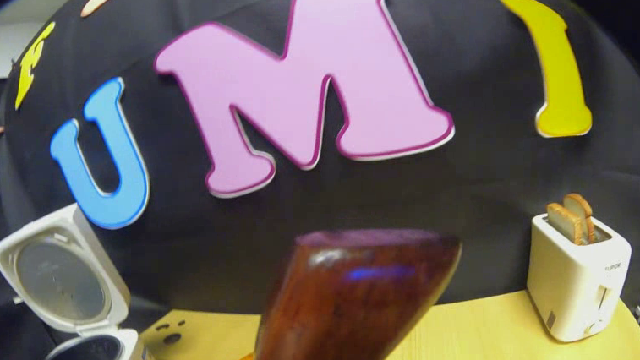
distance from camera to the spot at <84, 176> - 16.3 inches
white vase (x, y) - can't see any white vase
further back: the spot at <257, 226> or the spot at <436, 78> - the spot at <257, 226>
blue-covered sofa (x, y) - no blue-covered sofa visible
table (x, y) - <482, 352>
